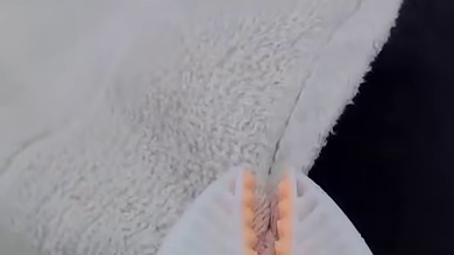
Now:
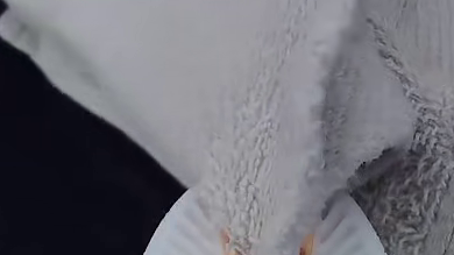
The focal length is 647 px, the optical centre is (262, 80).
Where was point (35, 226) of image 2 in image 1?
out of view
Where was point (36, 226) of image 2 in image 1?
out of view
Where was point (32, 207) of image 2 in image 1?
out of view
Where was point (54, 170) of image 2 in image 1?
out of view
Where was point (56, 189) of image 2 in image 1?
out of view
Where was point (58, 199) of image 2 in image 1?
out of view
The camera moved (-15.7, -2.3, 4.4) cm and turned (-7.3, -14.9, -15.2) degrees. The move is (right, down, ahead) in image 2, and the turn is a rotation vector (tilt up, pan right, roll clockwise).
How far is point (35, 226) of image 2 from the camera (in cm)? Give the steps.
Match in image 1: out of view, so can't triangulate
Depth ~ 23.4 cm
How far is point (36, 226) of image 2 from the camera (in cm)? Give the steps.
Match in image 1: out of view, so can't triangulate
Depth ~ 23.4 cm
